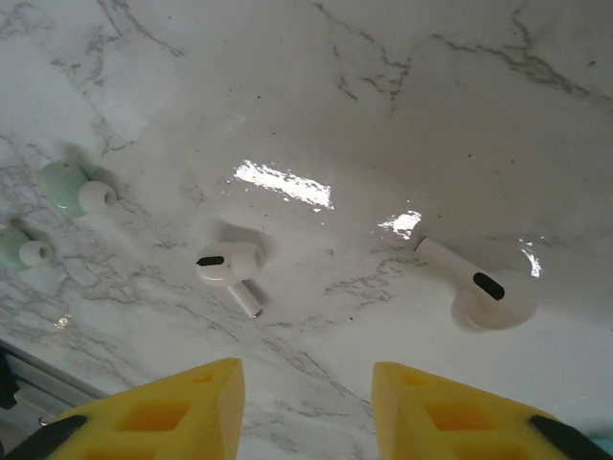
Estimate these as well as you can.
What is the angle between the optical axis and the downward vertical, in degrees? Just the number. 36
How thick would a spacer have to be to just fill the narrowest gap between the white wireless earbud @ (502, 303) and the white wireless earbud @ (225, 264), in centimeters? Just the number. 5
